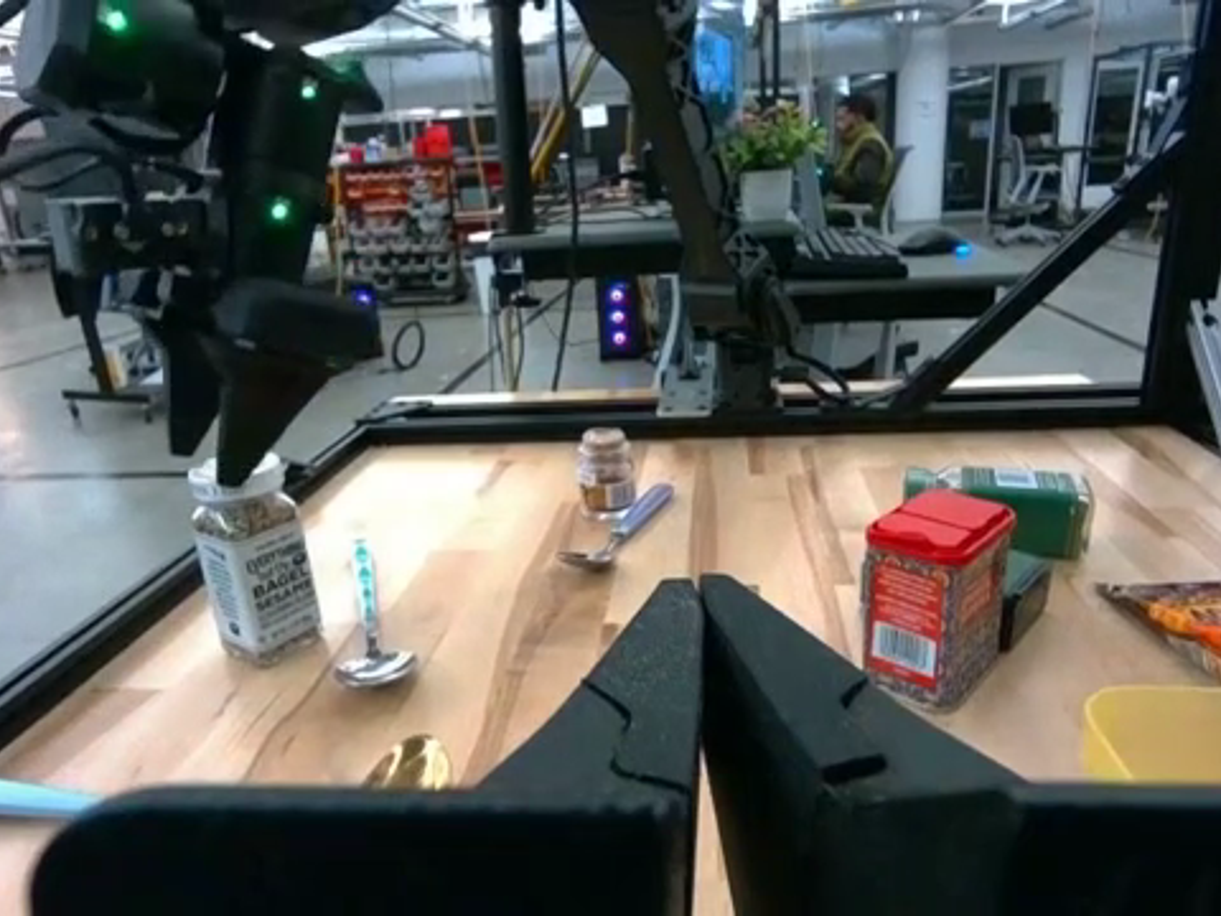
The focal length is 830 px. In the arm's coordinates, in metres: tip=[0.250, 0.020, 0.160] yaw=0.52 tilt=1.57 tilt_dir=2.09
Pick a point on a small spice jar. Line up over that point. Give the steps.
Small spice jar: at (258, 583)
Spot straight below the gripper: below the picture
Offset right in the picture ≈ -0.213 m
Offset up in the picture ≈ 0.289 m
Picture right, in the arm's axes = (cos(yaw), sin(yaw)) = (cos(0.52), sin(0.52)) = (0.868, 0.497)
Picture up, in the arm's axes = (-sin(yaw), cos(yaw)) = (-0.497, 0.868)
Move = offset right × picture right + offset up × picture up = -0.213 × (0.868, 0.497) + 0.289 × (-0.497, 0.868) = (-0.329, 0.145) m
New position = tip + move = (0.250, 0.020) + (-0.329, 0.145) = (-0.079, 0.165) m
Distance to move = √((-0.329)² + 0.145²) = 0.360 m
Lined up already (within 0.02 m)? 0.360 ≥ 0.02, so no
